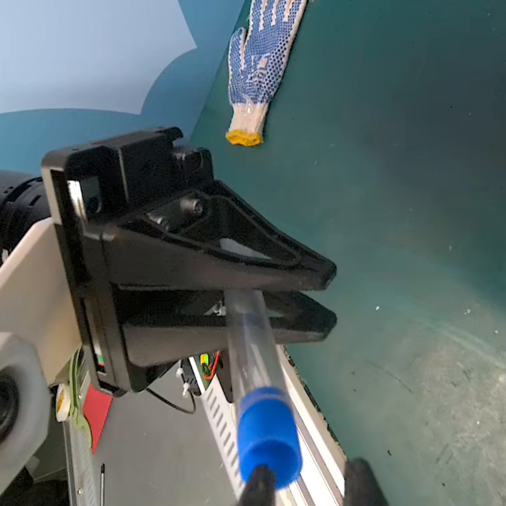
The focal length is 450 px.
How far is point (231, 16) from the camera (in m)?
0.641
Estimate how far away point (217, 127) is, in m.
0.606
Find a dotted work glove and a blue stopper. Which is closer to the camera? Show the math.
Dotted work glove: pixel (279, 2), depth ≈ 51.8 cm
Blue stopper: pixel (265, 426), depth ≈ 10.1 cm
Depths: 10.1 < 51.8
Closer: blue stopper
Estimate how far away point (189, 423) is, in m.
0.521
